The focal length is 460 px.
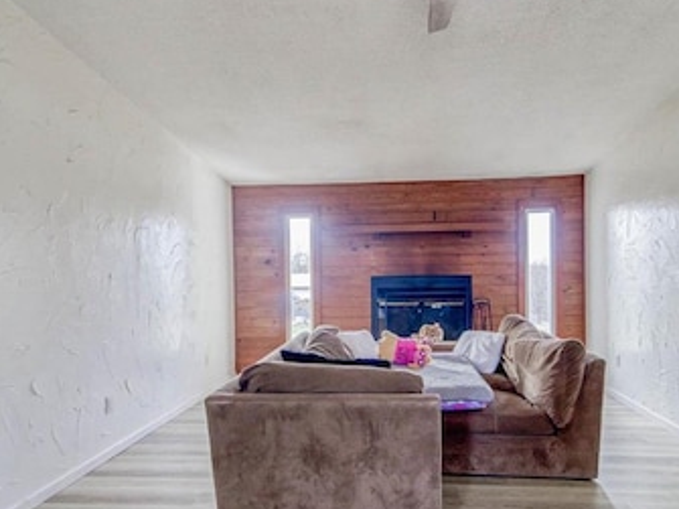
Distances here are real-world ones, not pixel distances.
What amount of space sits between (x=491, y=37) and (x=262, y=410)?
90.2 inches

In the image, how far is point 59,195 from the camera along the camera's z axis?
2.74 metres

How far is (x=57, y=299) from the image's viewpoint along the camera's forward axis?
8.81 feet

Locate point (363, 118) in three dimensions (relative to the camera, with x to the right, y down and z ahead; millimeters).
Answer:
(212, -1096, 3805)

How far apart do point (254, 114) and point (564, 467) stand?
10.7ft

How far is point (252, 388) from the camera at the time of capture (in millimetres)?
2017

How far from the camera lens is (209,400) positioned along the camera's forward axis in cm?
199

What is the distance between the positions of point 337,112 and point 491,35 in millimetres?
1402

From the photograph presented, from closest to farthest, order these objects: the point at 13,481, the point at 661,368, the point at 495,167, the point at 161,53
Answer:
the point at 13,481
the point at 161,53
the point at 661,368
the point at 495,167

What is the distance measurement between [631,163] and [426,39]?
2705 mm

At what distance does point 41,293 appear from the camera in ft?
8.39

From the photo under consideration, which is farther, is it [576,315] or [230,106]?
[576,315]

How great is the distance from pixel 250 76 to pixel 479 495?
9.41ft

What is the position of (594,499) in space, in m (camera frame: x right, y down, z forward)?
(1.36, 1.30, 2.34)

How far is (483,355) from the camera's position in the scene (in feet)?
11.8

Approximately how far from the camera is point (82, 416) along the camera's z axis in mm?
2863

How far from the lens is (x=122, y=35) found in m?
2.61

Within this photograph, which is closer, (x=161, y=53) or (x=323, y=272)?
(x=161, y=53)

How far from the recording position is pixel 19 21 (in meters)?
2.45

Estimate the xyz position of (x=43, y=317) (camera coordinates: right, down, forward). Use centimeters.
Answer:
(-161, 35, 256)

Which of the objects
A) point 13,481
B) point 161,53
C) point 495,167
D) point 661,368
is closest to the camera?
point 13,481

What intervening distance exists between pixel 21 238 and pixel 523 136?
3.93 meters

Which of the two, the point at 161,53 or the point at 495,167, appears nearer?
the point at 161,53
